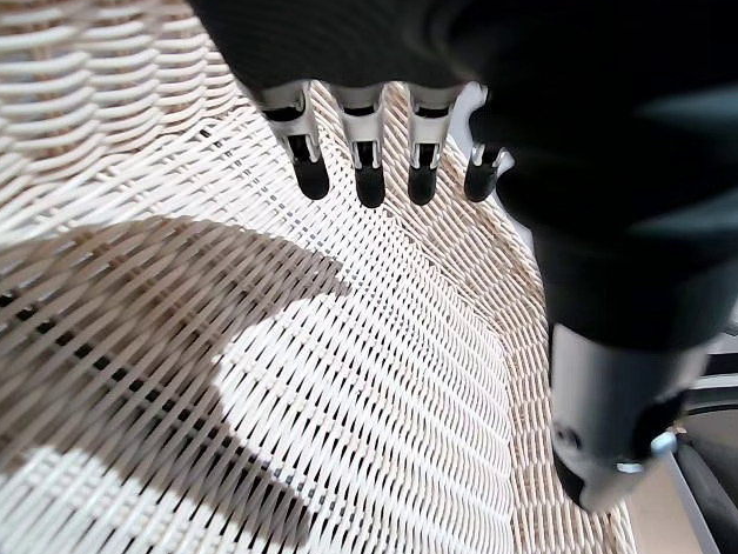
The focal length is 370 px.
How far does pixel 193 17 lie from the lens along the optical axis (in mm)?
137

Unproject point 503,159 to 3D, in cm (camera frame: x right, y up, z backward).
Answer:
(4.9, 4.3, -13.6)

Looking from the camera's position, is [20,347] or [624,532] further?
[624,532]

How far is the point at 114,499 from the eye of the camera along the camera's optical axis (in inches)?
3.74

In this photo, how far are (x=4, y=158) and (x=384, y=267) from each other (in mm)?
174

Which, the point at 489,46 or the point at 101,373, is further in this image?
the point at 101,373

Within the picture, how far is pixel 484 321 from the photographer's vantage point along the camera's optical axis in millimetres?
306

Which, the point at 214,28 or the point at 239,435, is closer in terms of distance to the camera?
the point at 214,28

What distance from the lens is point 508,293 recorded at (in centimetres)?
29.9

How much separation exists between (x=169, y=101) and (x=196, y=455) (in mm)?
131

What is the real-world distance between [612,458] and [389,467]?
0.114 m

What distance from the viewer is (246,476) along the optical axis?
12.0 centimetres

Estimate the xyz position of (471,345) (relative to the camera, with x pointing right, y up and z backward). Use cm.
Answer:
(7.8, -5.2, -27.1)

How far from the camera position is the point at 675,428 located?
2.70 inches

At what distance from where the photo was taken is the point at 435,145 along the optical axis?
123 mm

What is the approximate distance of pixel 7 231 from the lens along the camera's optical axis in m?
0.105

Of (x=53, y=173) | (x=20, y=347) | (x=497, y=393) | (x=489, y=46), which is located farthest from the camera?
(x=497, y=393)

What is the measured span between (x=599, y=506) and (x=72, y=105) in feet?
0.599

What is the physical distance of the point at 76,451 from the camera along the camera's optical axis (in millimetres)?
94

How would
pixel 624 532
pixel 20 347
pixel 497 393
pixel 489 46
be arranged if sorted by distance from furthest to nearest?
pixel 497 393 > pixel 624 532 > pixel 20 347 > pixel 489 46

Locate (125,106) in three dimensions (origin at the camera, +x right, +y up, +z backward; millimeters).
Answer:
(-83, 58, -130)

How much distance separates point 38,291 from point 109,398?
1.41 inches
